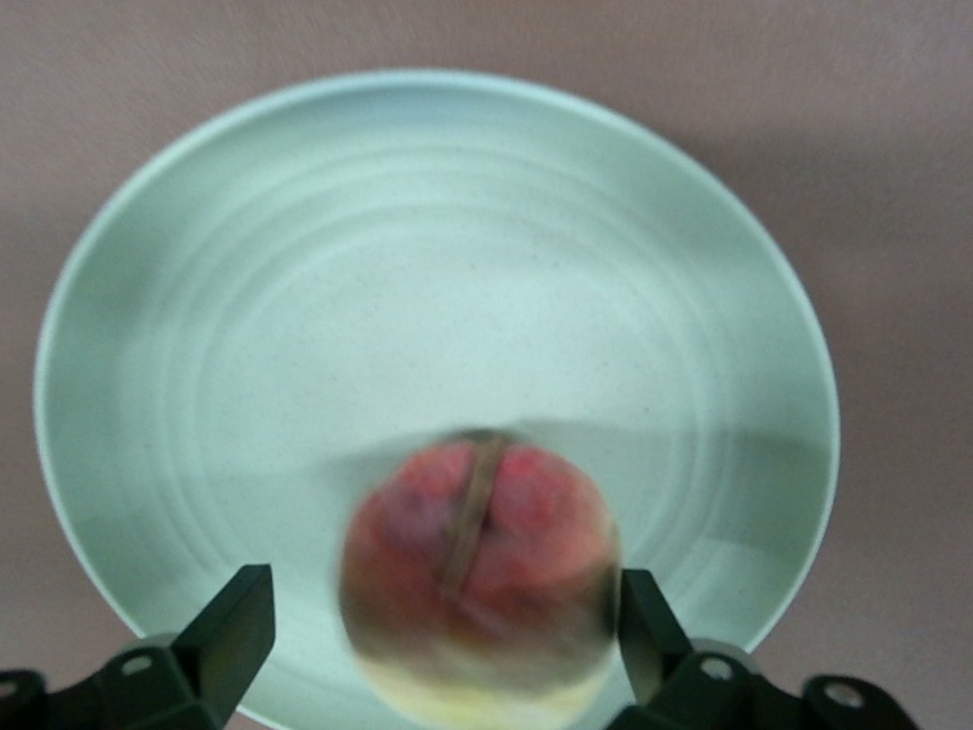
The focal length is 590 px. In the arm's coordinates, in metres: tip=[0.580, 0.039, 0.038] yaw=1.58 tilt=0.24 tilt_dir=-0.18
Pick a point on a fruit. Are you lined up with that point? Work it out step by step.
Fruit: pixel (478, 596)
Where the gripper would land: (451, 581)
Gap right in the picture ≈ 0.008 m
Gap up in the picture ≈ 0.013 m (measured in the arm's xy plane; from this camera angle, the point appears below the landing spot)
Picture right, in the arm's axes = (cos(yaw), sin(yaw)) = (cos(1.58), sin(1.58)) = (-0.009, 1.000)
Picture up, in the arm's axes = (-sin(yaw), cos(yaw)) = (-1.000, -0.009)
Move = gap right × picture right + gap up × picture up = 0.008 × (-0.009, 1.000) + 0.013 × (-1.000, -0.009) = (-0.013, 0.008) m
Target = tip + move = (0.580, 0.039) + (-0.013, 0.008) = (0.567, 0.047) m
Length of the move = √((-0.013)² + 0.008²) = 0.015 m
Lined up (within 0.02 m)? 0.015 < 0.02, so yes
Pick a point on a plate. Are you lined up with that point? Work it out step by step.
Plate: pixel (370, 266)
Where the gripper would land: (451, 581)
Gap right in the picture ≈ -0.024 m
Gap up in the picture ≈ 0.081 m
Picture right, in the arm's axes = (cos(yaw), sin(yaw)) = (cos(1.58), sin(1.58)) = (-0.009, 1.000)
Picture up, in the arm's axes = (-sin(yaw), cos(yaw)) = (-1.000, -0.009)
Move = gap right × picture right + gap up × picture up = -0.024 × (-0.009, 1.000) + 0.081 × (-1.000, -0.009) = (-0.081, -0.025) m
Target = tip + move = (0.580, 0.039) + (-0.081, -0.025) = (0.499, 0.014) m
Length of the move = √((-0.081)² + (-0.025)²) = 0.085 m
Lined up (within 0.02 m)? 0.085 ≥ 0.02, so no
